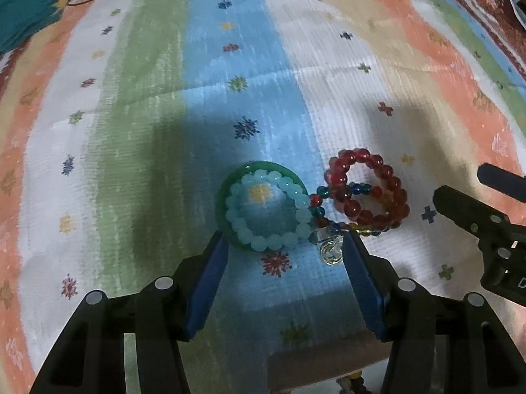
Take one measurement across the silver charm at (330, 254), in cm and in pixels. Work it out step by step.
Real span ~ 2.2 cm
Edges: (330, 265), (331, 236)
Apparent span = sqrt((331 - 330)**2 + (265 - 236)**2) = 29 px
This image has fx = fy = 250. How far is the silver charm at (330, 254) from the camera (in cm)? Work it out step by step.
Distance from the camera = focal length * real span / apparent span = 250 * 2.2 / 29 = 19.0 cm
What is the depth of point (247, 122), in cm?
22.0
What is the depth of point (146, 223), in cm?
17.4
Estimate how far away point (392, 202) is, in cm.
20.1
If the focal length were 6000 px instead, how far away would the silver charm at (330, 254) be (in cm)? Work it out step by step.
Distance from the camera = focal length * real span / apparent span = 6000 * 2.2 / 29 = 455.2 cm
